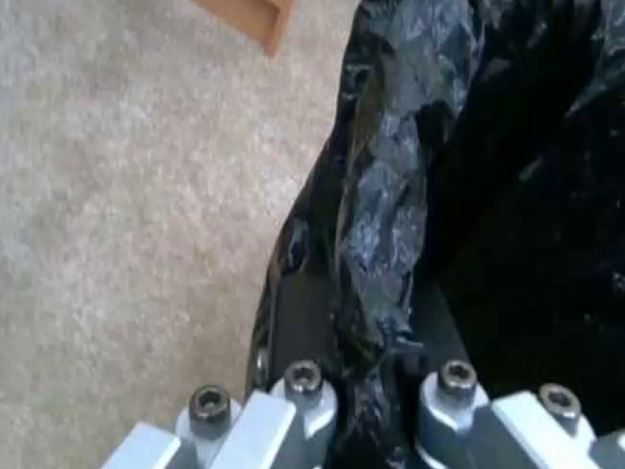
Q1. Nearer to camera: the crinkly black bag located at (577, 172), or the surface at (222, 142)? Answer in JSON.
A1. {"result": "crinkly black bag located at (577, 172)"}

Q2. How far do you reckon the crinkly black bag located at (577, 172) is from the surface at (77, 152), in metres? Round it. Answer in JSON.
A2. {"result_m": 0.42}

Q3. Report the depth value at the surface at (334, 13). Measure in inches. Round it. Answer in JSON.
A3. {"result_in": 33}

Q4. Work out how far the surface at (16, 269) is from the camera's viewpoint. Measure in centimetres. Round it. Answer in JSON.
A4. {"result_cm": 36}

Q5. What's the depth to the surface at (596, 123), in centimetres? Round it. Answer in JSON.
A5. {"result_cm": 18}

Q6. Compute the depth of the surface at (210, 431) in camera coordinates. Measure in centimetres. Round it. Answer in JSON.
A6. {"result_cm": 9}

